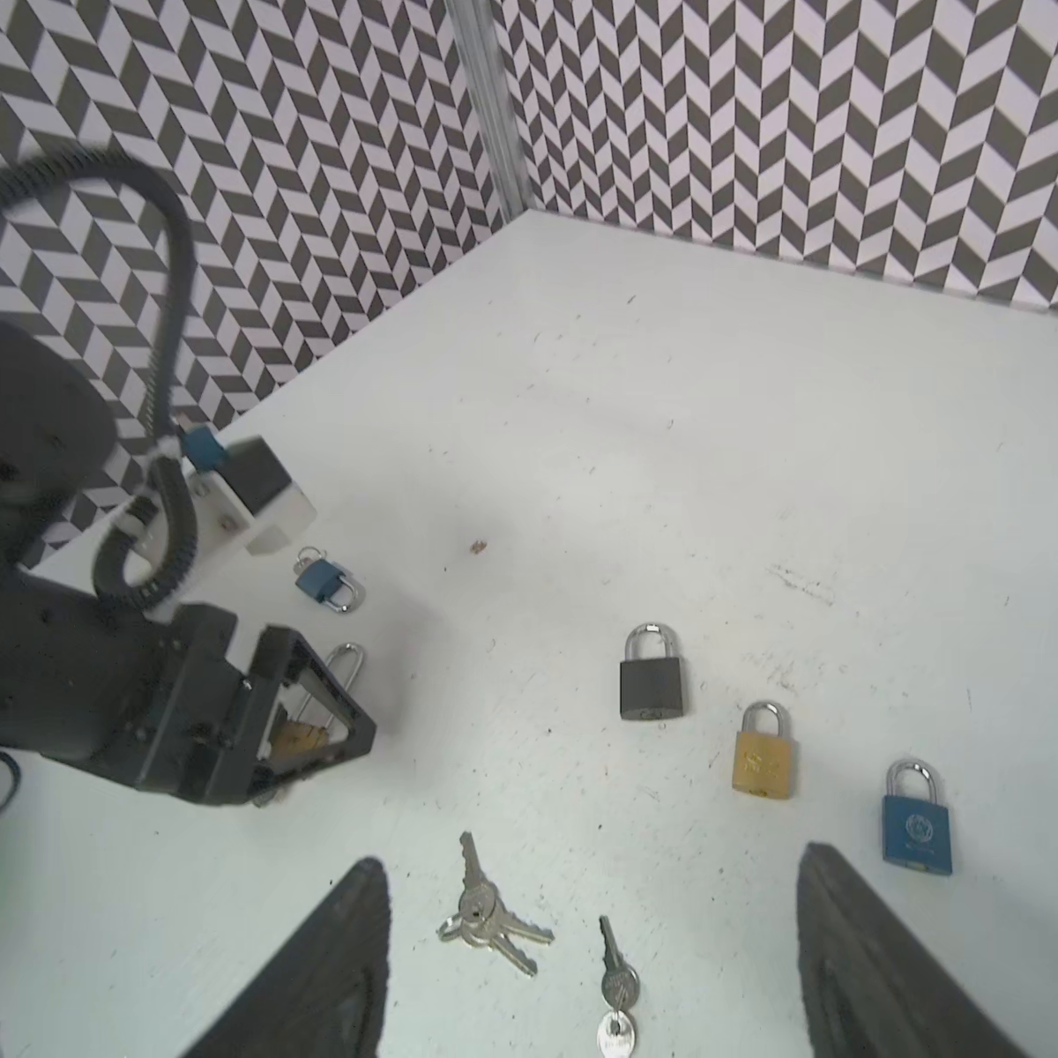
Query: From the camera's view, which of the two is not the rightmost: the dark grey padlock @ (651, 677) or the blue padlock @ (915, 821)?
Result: The dark grey padlock
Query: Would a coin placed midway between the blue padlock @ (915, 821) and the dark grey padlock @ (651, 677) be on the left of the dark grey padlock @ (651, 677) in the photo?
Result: No
